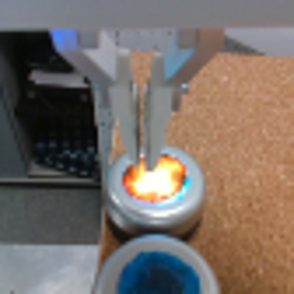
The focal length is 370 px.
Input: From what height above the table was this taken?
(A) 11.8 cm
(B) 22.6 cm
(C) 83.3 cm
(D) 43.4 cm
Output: B
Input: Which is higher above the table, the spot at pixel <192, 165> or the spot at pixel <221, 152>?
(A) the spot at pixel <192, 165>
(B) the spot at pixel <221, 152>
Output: A
